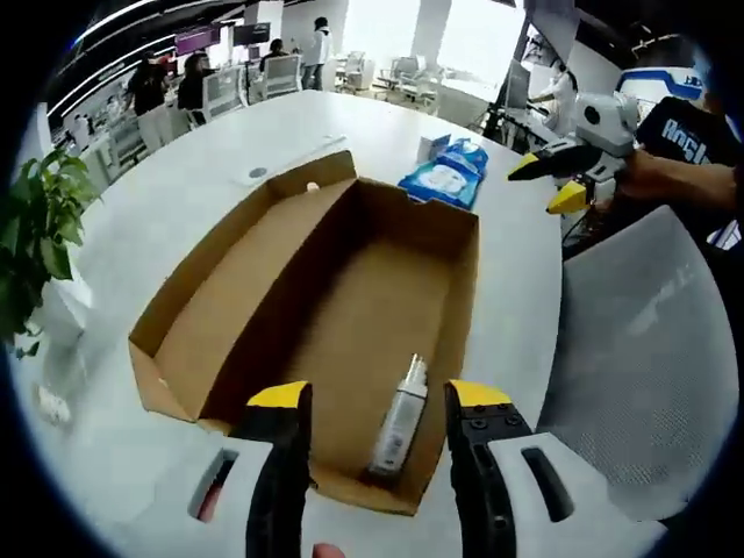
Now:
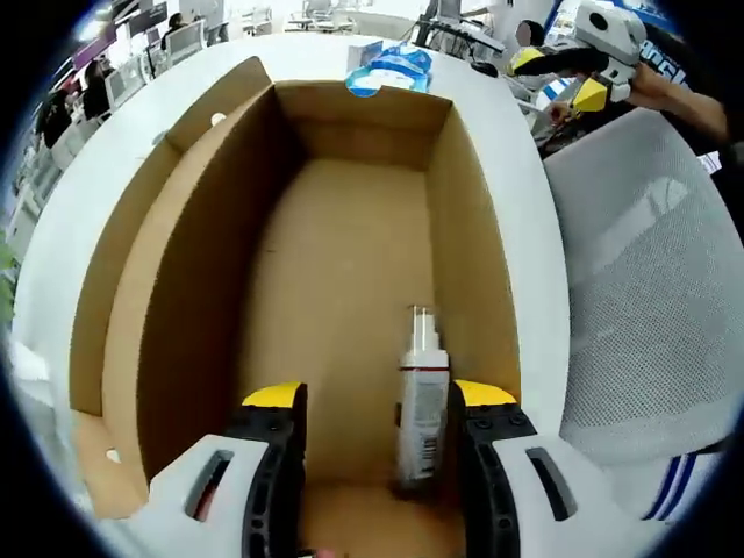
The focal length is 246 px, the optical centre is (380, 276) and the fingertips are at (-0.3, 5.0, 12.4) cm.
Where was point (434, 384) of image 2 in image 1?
[412, 405]
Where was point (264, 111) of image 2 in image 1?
[349, 198]
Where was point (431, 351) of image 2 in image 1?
[418, 384]
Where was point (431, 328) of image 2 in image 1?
[423, 371]
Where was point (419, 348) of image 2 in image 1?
[410, 379]
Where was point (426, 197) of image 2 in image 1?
[449, 283]
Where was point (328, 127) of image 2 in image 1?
[392, 216]
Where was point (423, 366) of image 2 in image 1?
[409, 392]
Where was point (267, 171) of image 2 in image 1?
[343, 240]
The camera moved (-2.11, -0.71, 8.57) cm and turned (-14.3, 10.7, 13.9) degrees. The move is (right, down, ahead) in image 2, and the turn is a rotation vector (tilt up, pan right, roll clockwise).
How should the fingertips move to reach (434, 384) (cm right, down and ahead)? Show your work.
Match in image 1: (412, 405)
Lens distortion: too large to triangulate
Depth by eye: about 13.2 cm
Right of the camera: about 3.1 cm
Down from the camera: about 6.3 cm
Offset = (right, down, depth) - fingertips = (3.1, 6.3, 13.2) - (-0.3, 5.0, 12.4) = (3.4, 1.3, 0.8) cm
If I closed now, would that point be between the fingertips? maybe
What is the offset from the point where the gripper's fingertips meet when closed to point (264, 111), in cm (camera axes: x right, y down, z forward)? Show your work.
Match in image 1: (349, 198)
Lens distortion: too large to triangulate
Depth by eye: about 14.3 cm
Right of the camera: about -9.1 cm
Down from the camera: about -12.9 cm
Offset = (right, down, depth) - fingertips = (-9.1, -12.9, 14.3) - (-0.3, 5.0, 12.4) = (-8.8, -17.9, 1.9) cm
If I closed now, would that point be between the fingertips? no
